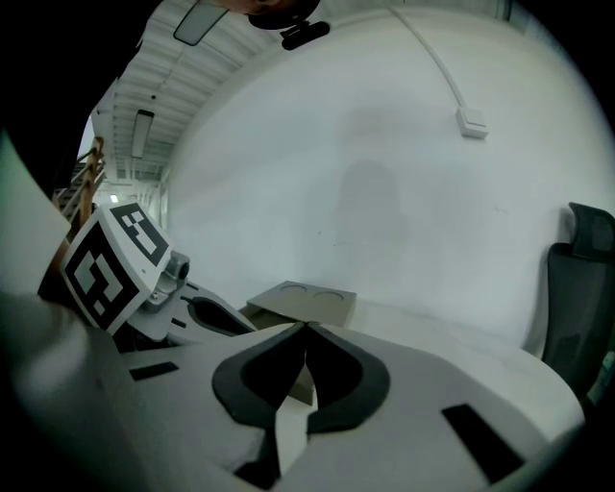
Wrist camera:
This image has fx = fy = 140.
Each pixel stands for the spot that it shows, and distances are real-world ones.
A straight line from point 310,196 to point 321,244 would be 17.8 cm long.
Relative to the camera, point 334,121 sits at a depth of 43.3 cm.
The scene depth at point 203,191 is 94.6 cm.
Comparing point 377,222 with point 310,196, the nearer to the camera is point 377,222.
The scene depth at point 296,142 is 51.7 cm.
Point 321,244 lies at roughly 50.5 cm from the camera.
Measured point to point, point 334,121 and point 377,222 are 39.9 cm apart.
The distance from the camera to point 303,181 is 51.9 cm.
